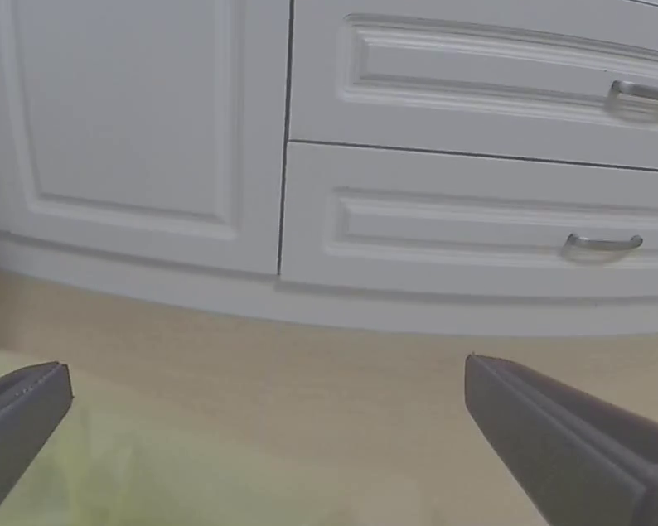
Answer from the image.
Where along the depth axis is the spot at pixel 549,98, counting from the camera? In m, please. ~0.408 metres.
From where this photo was taken, how far away is the spot at pixel 351,504? In m, please. ~0.400 metres.
How far does the spot at pixel 235,258 lie from the point of view of this shot? In m, please. ~0.526 metres.
From the camera, how far is the spot at pixel 514,516? In m, please. ~0.395 metres.
Please identify which of the spot at pixel 646,48 and the spot at pixel 129,334 is nearest the camera. The spot at pixel 646,48.
The spot at pixel 646,48 and the spot at pixel 113,358: distance? In m, please. ~0.706 metres.
Estimate how far from the lens the spot at pixel 113,358 is. In m, please. ~0.499 metres.
